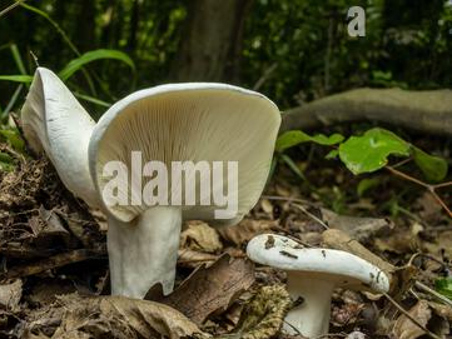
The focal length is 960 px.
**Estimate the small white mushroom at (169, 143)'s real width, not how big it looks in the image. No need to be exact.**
Around 3 inches across.

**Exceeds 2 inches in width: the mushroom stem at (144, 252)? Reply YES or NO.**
NO

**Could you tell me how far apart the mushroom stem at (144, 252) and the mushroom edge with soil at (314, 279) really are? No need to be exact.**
The distance is about 3 inches.

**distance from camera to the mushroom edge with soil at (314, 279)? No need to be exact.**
15 inches, roughly.

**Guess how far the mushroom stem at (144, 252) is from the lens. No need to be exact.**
I'd estimate 16 inches.

